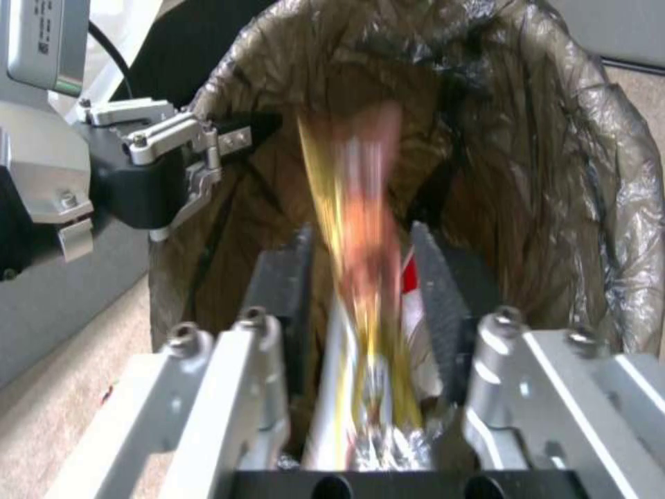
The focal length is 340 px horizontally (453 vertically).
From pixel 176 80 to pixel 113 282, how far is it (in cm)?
39.1

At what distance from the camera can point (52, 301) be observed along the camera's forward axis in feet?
2.45

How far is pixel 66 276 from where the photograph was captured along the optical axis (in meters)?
0.74

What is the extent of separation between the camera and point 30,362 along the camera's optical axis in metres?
0.79

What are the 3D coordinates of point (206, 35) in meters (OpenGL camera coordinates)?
(-0.304, 0.387, -0.809)

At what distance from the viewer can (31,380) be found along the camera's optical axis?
0.78 m

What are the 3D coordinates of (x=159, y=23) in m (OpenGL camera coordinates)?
(-0.373, 0.367, -0.726)

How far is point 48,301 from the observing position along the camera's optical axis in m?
0.74

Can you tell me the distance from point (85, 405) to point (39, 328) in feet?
0.62

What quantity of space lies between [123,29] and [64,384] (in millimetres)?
589

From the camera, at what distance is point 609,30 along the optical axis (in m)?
0.69

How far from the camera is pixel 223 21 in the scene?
0.83 metres

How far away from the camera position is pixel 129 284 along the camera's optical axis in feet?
2.74

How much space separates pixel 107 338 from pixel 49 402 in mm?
143

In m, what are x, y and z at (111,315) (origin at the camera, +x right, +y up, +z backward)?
(-0.534, -0.119, -0.813)

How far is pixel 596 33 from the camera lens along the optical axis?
710 millimetres
